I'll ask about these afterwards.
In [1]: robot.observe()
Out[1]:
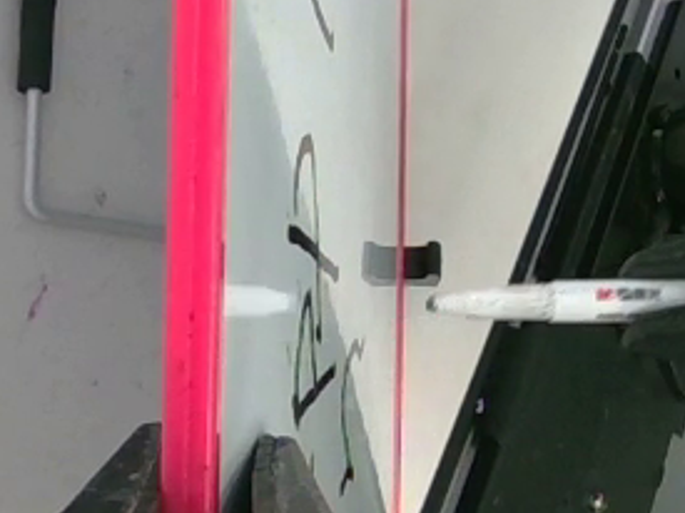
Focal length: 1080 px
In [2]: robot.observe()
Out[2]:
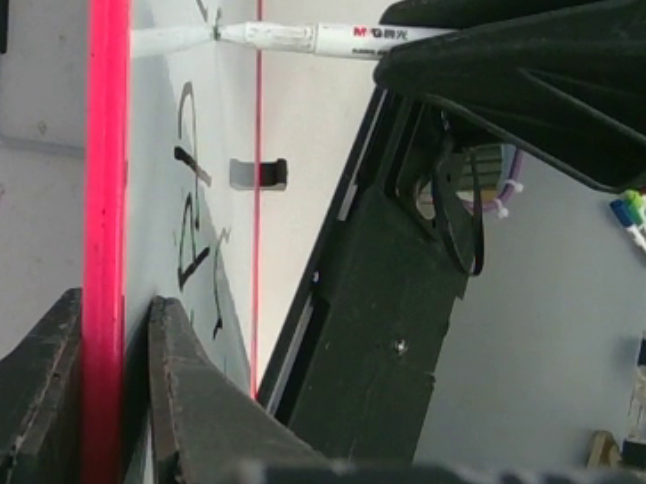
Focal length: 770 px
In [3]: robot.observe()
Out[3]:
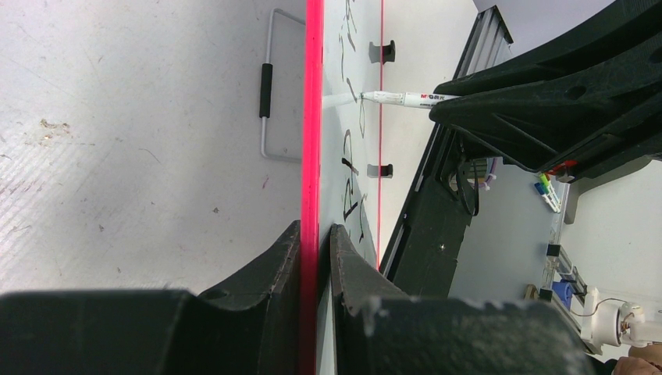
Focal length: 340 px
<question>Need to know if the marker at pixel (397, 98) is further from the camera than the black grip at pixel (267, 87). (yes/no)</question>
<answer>no</answer>
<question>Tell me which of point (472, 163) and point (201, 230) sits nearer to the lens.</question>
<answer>point (201, 230)</answer>
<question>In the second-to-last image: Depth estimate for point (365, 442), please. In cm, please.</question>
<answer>51.9 cm</answer>
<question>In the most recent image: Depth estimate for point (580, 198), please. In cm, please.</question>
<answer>222.5 cm</answer>
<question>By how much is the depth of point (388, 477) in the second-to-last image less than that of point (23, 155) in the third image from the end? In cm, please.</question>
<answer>29.0 cm</answer>
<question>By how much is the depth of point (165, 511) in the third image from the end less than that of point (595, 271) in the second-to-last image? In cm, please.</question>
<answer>71.7 cm</answer>
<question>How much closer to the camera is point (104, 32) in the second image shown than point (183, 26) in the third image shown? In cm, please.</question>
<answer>17.1 cm</answer>
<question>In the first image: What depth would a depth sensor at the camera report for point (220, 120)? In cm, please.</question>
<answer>12.2 cm</answer>
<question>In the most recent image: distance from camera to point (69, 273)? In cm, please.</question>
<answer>23.2 cm</answer>
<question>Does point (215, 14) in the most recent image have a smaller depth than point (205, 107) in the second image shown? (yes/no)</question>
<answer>no</answer>
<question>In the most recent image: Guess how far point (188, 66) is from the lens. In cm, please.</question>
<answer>28.8 cm</answer>
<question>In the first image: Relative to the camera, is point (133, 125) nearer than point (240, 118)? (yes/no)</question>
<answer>no</answer>
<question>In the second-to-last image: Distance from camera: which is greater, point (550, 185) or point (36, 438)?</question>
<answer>point (550, 185)</answer>
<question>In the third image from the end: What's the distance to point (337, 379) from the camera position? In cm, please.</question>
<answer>21.2 cm</answer>
